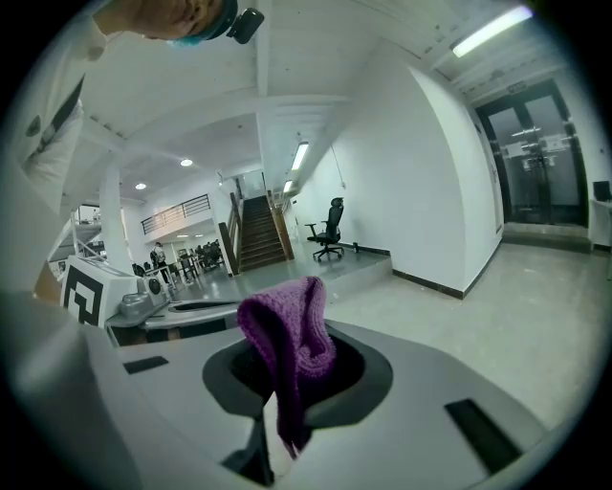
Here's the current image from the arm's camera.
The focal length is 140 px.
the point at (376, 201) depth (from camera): 1881 millimeters
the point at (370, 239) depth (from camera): 2266 millimeters
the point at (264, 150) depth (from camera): 2764 millimeters
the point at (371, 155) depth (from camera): 1647 millimeters
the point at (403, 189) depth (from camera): 1388 millimeters
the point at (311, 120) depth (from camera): 2088 millimeters
